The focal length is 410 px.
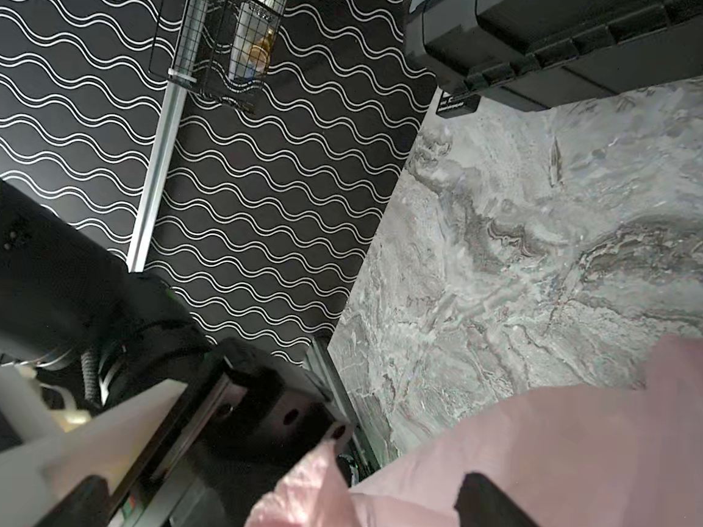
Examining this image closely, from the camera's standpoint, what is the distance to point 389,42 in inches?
27.65

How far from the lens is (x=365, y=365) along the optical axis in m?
0.673

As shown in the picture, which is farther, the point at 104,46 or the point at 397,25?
the point at 397,25

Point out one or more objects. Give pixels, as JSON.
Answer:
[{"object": "handle strips", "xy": [310, 517]}]

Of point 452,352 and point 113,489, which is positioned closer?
point 113,489

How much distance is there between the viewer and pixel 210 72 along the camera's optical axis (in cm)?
61.0

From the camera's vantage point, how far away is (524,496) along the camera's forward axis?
9.70 inches

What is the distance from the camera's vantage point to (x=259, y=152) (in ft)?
2.244

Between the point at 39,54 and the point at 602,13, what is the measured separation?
2.127ft

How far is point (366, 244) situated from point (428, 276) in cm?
25.2

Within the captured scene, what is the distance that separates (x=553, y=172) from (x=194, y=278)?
0.567 meters

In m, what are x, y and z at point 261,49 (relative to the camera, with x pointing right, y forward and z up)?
(-0.117, 0.508, 0.253)

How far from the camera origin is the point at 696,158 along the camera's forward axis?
34.8 cm

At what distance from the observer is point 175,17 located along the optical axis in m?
0.564

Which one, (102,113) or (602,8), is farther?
(102,113)

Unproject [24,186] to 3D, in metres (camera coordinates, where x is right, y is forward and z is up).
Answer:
(-0.504, 0.558, 0.110)

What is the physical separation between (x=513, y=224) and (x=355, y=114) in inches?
14.13

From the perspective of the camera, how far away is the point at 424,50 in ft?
1.322
